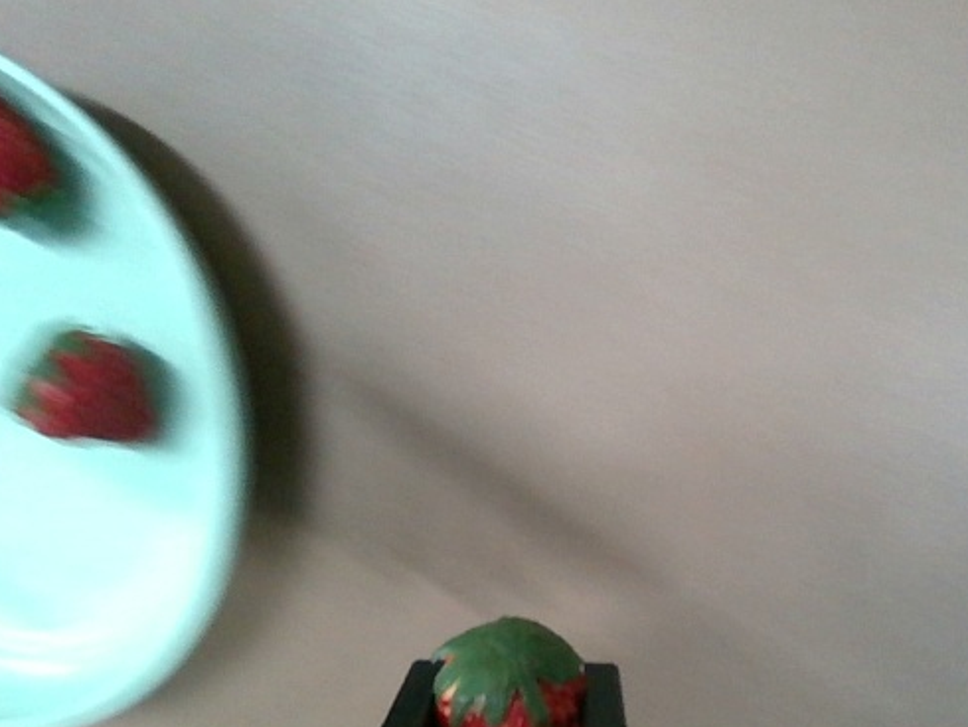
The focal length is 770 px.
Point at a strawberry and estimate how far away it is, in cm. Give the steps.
Pixel: (506, 724)
Endpoints: (436, 706), (583, 715)
Span in pixels = √((583 - 436)² + (715 - 706)²) = 147 px
Actual span ≈ 2.7 cm
Depth = focal length · actual span / span in pixels = 770 · 2.7 / 147 = 14.1 cm
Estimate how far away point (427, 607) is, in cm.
22.0
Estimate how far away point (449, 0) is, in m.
0.19
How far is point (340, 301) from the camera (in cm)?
20.7
